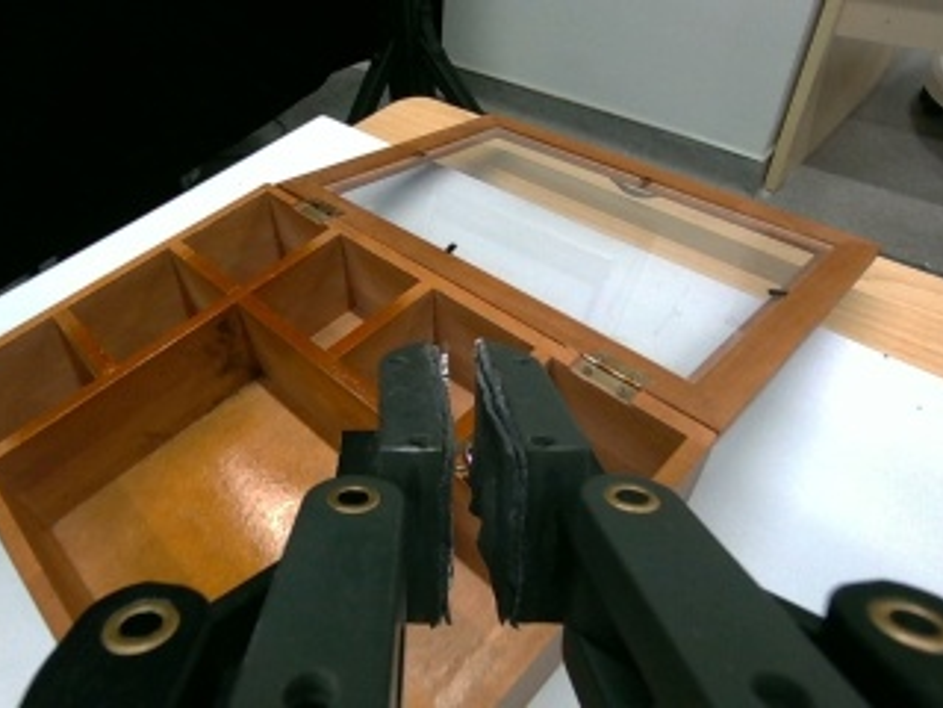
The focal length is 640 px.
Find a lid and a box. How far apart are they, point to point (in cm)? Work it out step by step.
Lid: pixel (676, 278), depth ≈ 33.2 cm
Box: pixel (145, 417), depth ≈ 28.6 cm
Difference in the image plane ≈ 26.6 cm
Depth difference = 33.2 - 28.6 = 4.6 cm
Total distance = √(difference in the image plane² + depth difference²) = √(26.6² + 4.6²) = 27.0 cm
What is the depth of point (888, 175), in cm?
134.7
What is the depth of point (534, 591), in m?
0.08
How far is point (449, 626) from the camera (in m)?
0.23
